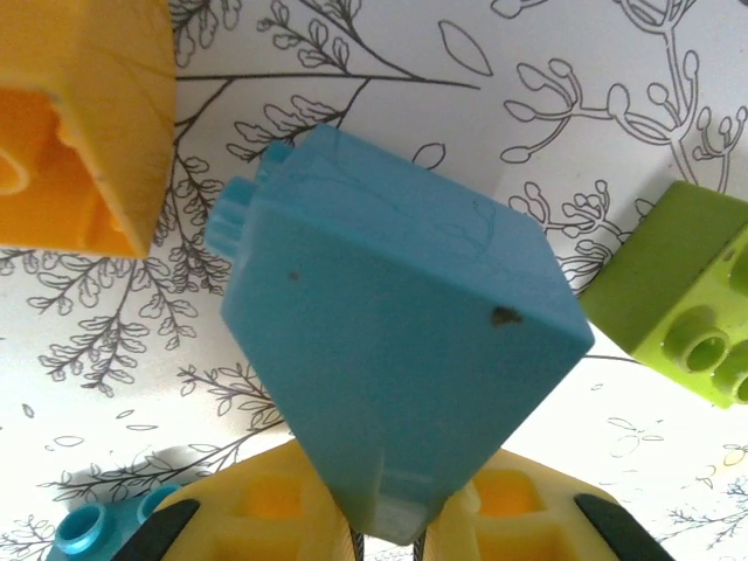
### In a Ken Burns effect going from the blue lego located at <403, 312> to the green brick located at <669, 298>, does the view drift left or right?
right

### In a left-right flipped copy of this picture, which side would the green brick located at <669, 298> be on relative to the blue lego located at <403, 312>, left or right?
left

